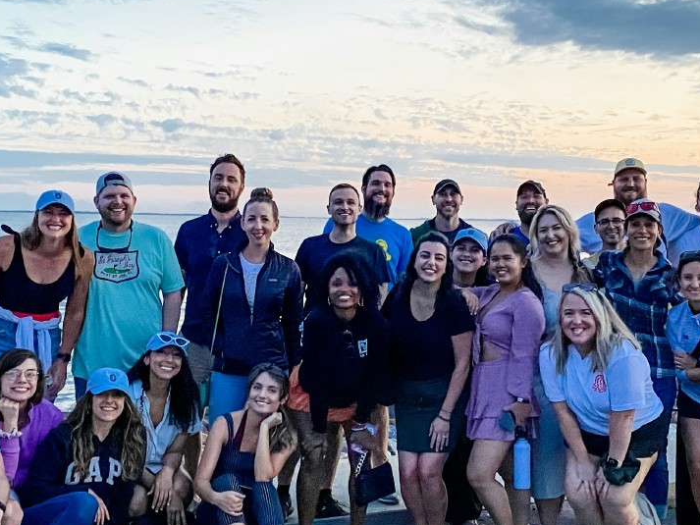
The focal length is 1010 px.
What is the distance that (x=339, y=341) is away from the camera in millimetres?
5921

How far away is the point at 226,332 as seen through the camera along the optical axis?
20.1 ft

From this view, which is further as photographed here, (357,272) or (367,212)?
(367,212)

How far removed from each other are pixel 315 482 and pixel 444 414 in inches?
34.0

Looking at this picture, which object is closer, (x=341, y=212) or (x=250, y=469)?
(x=250, y=469)

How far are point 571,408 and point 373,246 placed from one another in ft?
6.25

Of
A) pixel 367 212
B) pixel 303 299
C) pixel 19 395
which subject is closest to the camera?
pixel 19 395

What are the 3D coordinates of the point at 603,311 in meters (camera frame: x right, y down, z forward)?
(1.41, 0.28, 5.57)

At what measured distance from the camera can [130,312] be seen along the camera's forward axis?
6.40m

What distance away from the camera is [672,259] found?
22.6ft

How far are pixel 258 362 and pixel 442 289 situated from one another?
3.84 ft

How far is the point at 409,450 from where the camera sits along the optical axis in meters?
5.91

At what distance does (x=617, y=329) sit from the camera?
5.61m

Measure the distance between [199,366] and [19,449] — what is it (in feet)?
4.12

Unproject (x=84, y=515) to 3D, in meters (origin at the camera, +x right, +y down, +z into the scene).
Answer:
(-1.37, 1.32, 5.26)

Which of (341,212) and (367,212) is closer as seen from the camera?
(341,212)

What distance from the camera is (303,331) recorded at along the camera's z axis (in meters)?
6.13

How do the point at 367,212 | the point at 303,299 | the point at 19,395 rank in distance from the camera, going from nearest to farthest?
1. the point at 19,395
2. the point at 303,299
3. the point at 367,212

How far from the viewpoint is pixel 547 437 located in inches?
231

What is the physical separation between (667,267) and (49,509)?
3815 millimetres

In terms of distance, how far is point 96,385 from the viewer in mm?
5538

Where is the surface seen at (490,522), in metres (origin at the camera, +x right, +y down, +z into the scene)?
(0.97, 1.80, 6.91)

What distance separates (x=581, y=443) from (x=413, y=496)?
107 cm
